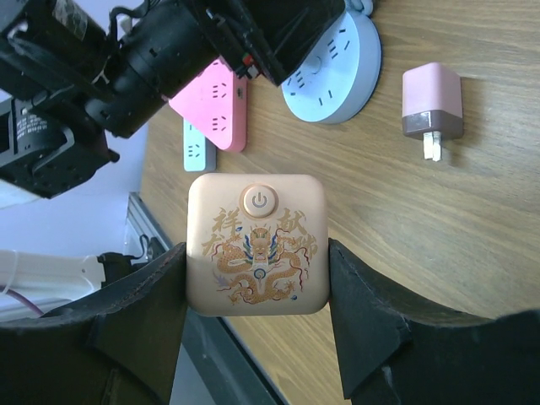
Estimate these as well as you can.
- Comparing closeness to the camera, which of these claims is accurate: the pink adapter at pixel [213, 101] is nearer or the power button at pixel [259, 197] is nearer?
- The power button is nearer
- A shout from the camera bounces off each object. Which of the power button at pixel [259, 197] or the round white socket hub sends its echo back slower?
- The round white socket hub
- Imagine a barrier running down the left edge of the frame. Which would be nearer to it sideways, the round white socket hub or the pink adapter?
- The pink adapter
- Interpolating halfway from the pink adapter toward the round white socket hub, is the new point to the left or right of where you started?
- Right
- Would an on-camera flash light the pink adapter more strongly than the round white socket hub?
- No
